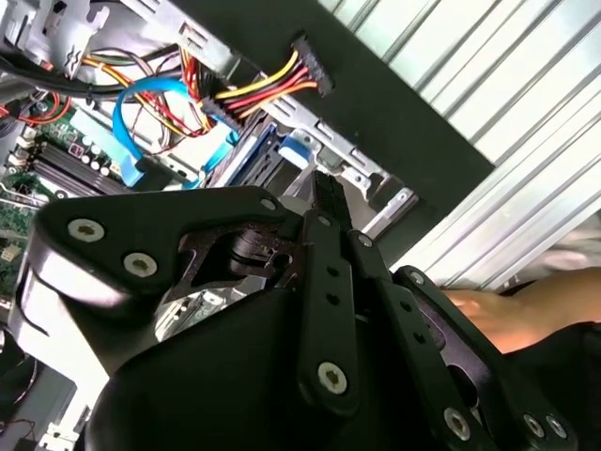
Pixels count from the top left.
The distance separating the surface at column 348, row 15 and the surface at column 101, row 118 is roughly 9.0 inches.
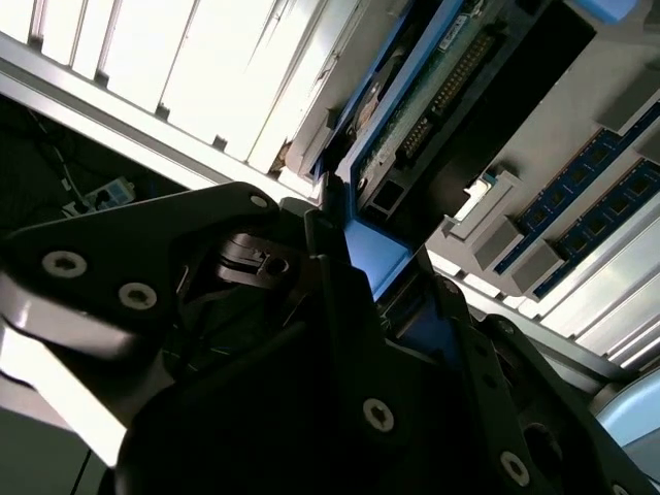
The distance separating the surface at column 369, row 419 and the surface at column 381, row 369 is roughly 0.5 inches.
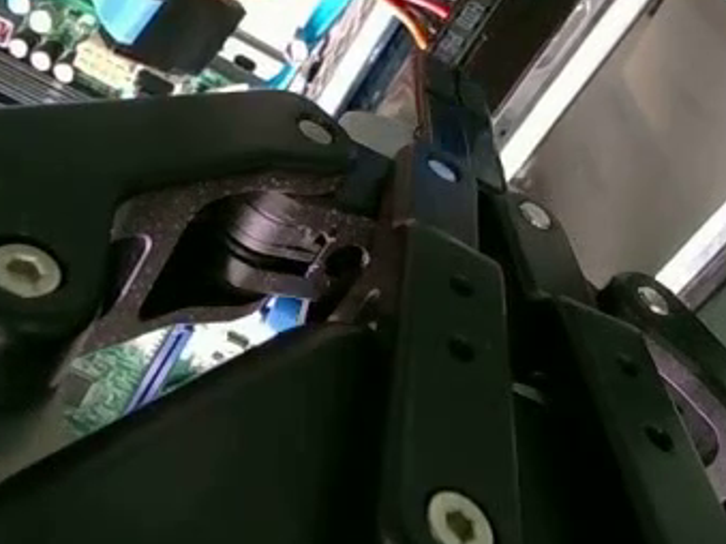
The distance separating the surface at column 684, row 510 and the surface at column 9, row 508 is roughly 2.2 inches.
